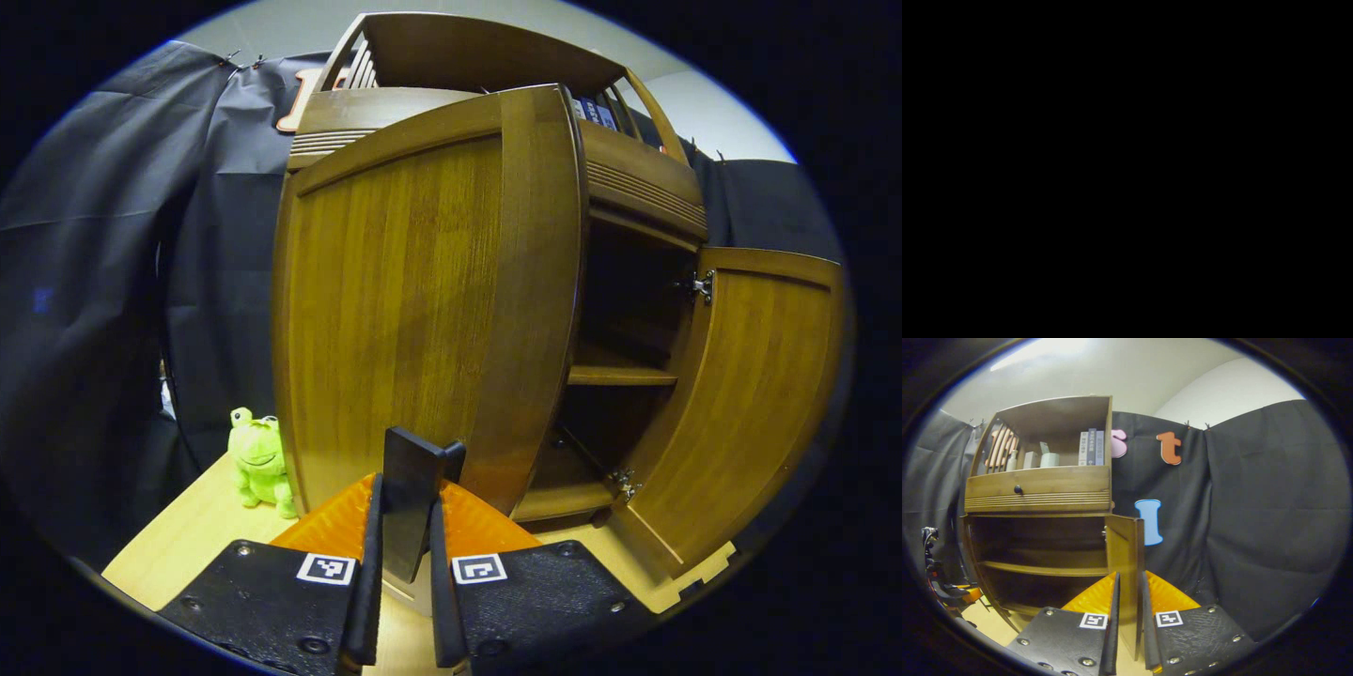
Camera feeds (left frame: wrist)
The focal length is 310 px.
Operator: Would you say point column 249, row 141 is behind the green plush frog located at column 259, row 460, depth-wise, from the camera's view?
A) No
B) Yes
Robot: B
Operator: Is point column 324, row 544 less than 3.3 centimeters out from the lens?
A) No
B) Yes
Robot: A
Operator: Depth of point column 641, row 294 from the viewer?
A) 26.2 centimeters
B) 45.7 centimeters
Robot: B
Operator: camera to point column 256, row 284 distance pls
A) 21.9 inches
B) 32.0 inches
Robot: A
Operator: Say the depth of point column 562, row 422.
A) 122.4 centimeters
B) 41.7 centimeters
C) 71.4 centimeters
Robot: C
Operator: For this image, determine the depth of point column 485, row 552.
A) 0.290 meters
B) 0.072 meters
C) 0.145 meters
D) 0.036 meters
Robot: B
